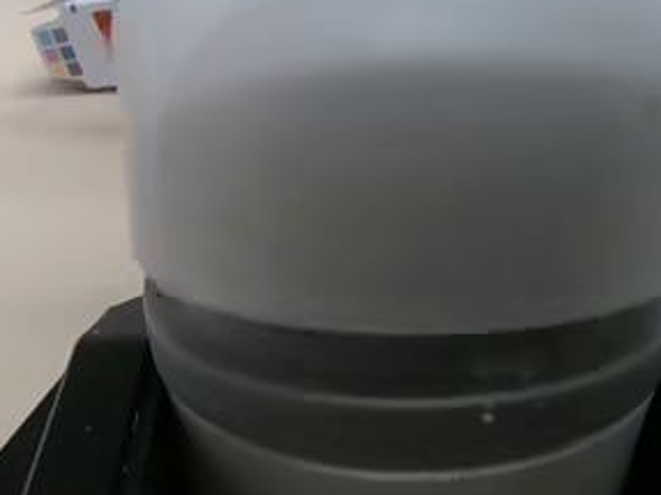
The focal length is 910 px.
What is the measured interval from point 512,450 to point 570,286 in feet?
0.040

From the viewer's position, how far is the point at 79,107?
1.197 feet

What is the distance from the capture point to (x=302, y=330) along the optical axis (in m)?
0.060

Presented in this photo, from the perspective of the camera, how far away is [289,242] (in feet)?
0.190

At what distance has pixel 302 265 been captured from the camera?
58 millimetres

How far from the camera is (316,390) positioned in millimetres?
61

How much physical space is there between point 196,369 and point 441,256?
0.020 metres

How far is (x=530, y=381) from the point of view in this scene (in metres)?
0.062

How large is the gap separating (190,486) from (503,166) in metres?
0.038

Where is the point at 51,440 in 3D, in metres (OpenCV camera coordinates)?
(-0.020, 0.014, 0.065)

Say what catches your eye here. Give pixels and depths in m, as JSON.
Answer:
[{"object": "small printed box", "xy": [79, 47], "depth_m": 0.355}]

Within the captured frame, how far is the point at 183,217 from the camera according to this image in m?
0.061

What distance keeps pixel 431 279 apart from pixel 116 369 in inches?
1.10

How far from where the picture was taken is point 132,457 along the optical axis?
0.064 m

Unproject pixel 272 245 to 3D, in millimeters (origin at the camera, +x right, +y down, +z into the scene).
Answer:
(-4, 0, 58)
